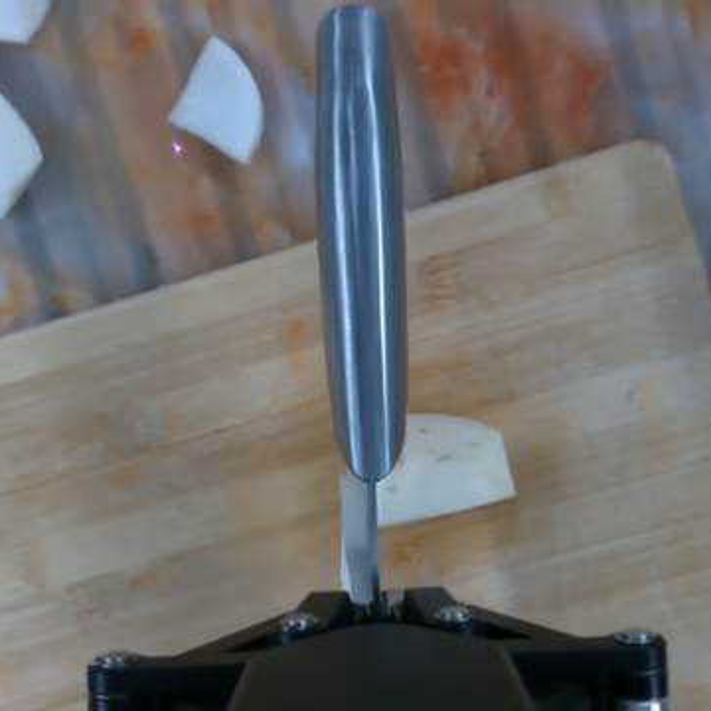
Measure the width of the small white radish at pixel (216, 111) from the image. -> 3.1 centimetres.
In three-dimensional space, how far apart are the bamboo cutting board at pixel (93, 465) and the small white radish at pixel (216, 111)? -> 14.3 centimetres.
